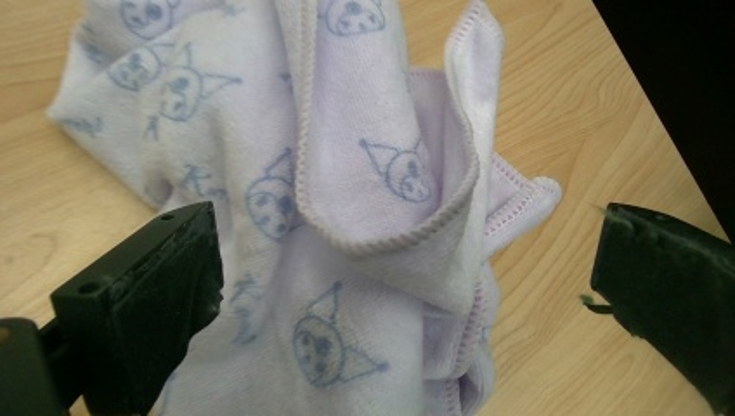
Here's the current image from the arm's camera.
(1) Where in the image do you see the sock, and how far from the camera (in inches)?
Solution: Sock not visible.
(2) Give a pixel on the lilac cloth, and its distance along the optical axis in inches.
Solution: (x=347, y=174), 4.3 inches
(3) For this image, is point (x=146, y=281) less than 1 inch away from the camera?
Solution: No.
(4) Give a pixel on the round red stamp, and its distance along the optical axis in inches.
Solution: No round red stamp in this image.
(5) How far from the camera would you say point (x=200, y=271) is?
Solution: 3.1 inches.
